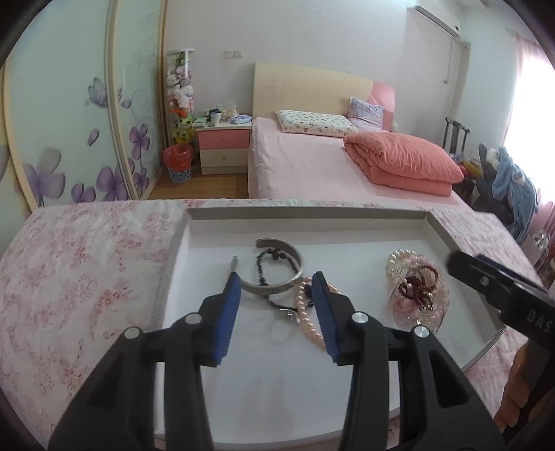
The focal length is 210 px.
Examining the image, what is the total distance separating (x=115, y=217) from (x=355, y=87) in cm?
220.2

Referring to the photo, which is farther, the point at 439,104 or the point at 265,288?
the point at 439,104

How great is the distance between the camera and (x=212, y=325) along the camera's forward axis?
2.91 inches

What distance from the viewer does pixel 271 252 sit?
0.677 feet

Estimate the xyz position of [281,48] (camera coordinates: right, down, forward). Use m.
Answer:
(0.042, -1.616, 1.430)

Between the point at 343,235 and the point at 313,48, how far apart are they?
2073 mm

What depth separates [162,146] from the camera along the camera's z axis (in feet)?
5.776

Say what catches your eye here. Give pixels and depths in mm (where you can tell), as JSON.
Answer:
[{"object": "pink pearl strand", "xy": [307, 320]}, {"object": "silver cuff", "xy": [273, 288], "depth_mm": 170}, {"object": "small ring", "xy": [287, 314]}, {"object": "bed", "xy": [312, 166], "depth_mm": 1106}, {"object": "dark bead string", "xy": [273, 256]}, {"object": "white tray", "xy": [242, 392], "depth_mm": 113}]

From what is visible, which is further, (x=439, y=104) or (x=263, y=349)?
(x=439, y=104)

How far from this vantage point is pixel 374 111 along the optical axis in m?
1.722

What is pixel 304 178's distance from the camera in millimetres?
993

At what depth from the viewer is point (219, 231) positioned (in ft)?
0.721

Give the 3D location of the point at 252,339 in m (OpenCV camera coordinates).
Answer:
(-0.019, 0.086, 0.146)

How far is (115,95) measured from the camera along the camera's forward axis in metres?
0.818

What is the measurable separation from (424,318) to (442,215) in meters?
0.258

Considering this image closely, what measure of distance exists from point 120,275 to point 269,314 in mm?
156

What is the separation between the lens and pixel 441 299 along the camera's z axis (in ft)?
0.542

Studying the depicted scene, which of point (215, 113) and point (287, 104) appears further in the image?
point (287, 104)
